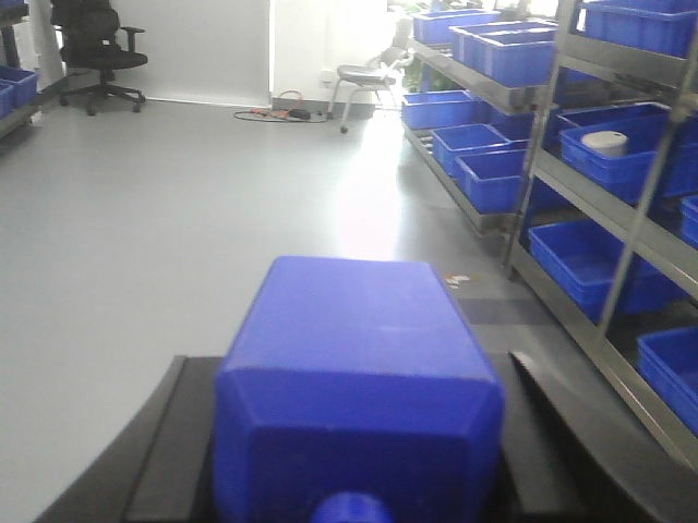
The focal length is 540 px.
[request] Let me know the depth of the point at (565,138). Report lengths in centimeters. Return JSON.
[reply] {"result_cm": 180.6}
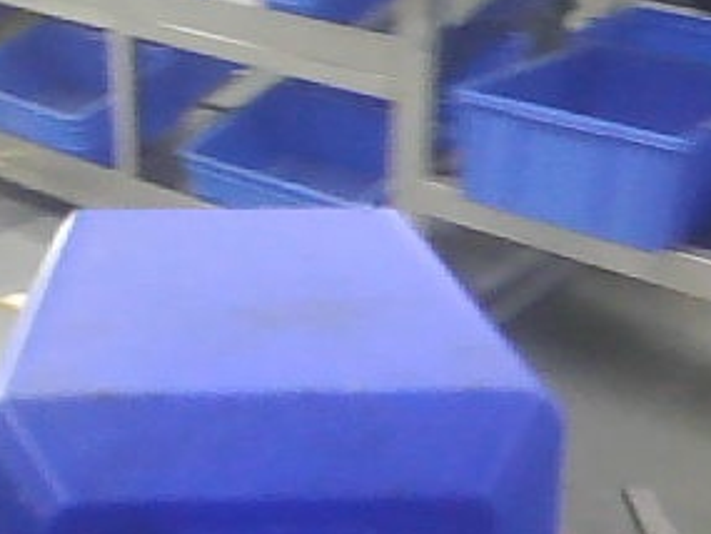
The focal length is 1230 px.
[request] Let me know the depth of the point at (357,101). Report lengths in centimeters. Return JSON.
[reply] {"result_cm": 250.6}
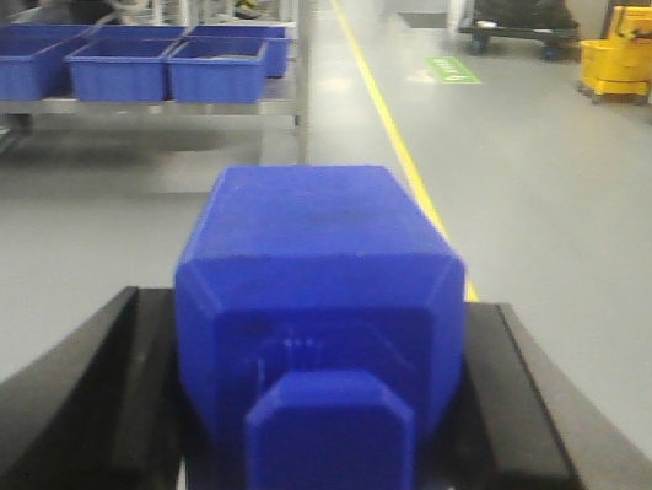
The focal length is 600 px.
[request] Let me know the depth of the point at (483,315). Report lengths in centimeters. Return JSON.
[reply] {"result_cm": 10.8}
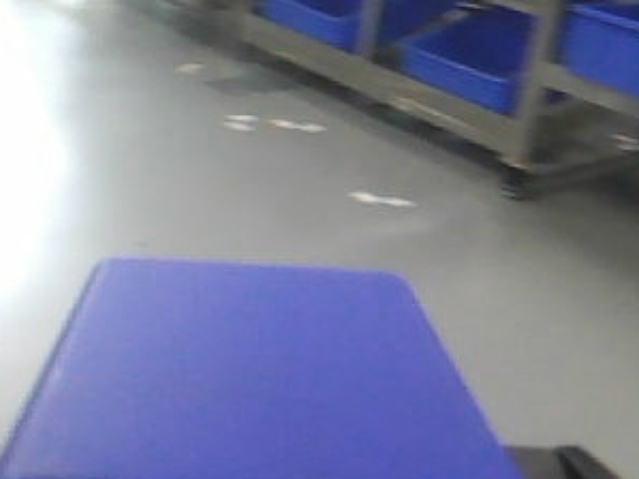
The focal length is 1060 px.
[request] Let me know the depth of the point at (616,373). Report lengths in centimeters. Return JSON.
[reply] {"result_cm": 210.8}
